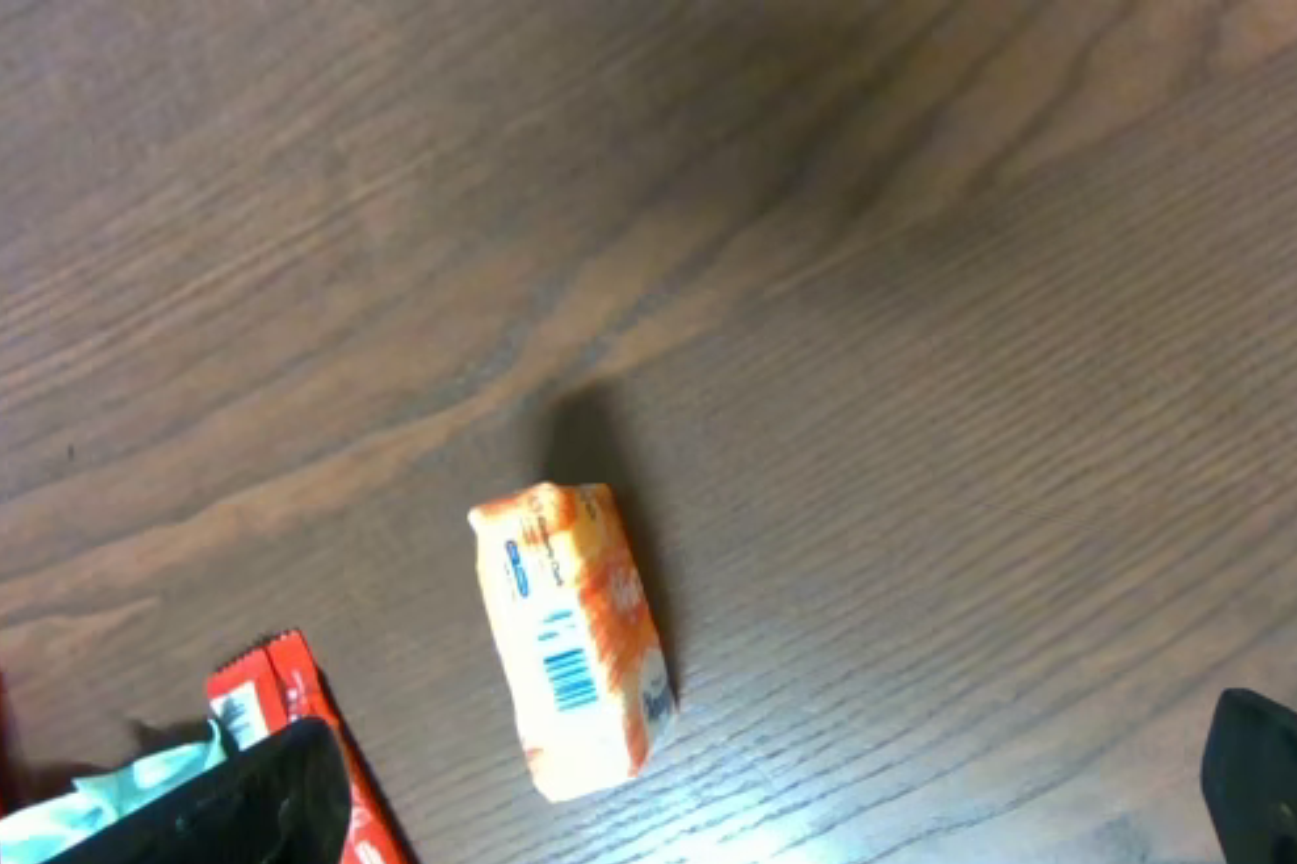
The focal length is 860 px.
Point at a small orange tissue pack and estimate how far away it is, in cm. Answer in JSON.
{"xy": [573, 628], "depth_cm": 20.4}
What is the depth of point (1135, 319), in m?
0.245
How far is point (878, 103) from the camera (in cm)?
25.3
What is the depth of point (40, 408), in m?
0.274
